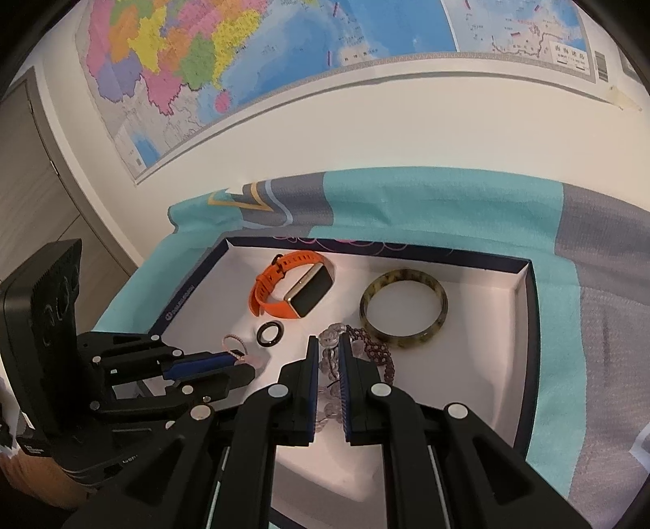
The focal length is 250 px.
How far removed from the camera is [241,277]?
0.830 ft

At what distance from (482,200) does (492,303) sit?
0.338 ft

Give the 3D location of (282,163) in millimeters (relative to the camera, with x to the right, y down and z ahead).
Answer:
(-56, -151, 291)

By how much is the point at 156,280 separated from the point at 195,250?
0.088m

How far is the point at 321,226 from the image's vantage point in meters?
0.307

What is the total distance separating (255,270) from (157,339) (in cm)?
12.7

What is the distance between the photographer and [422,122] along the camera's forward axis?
0.181m

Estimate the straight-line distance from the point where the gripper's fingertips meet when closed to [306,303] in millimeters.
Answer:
64

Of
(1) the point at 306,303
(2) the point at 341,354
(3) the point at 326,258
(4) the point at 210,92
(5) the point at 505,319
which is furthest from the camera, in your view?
(4) the point at 210,92

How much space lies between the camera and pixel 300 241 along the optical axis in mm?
217

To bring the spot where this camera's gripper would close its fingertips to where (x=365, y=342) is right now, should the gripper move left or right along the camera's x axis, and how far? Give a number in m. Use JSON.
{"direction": "right", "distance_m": 0.023}

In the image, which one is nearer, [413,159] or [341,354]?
[341,354]

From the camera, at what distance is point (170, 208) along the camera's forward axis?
47.9 cm

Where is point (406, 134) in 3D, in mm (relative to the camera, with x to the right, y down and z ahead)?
(76, -139, 197)

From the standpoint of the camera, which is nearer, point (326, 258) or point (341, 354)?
point (341, 354)

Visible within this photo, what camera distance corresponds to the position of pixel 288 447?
0.416ft

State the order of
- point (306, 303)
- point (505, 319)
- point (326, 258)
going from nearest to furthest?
point (505, 319)
point (306, 303)
point (326, 258)

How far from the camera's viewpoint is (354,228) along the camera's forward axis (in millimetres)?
275

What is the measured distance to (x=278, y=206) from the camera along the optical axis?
1.061 feet

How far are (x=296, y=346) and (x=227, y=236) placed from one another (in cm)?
16.5

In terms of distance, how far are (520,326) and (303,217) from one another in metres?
0.273

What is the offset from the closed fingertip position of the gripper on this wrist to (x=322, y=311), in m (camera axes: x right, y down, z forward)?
(-0.004, -0.014, 0.061)

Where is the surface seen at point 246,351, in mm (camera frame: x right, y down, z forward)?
(-63, 55, 184)

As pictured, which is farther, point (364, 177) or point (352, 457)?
point (364, 177)

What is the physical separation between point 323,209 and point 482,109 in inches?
8.24

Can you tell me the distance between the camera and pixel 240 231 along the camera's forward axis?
27.8cm

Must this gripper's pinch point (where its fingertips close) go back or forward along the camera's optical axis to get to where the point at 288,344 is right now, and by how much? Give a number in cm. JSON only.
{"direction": "forward", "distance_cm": 5.0}
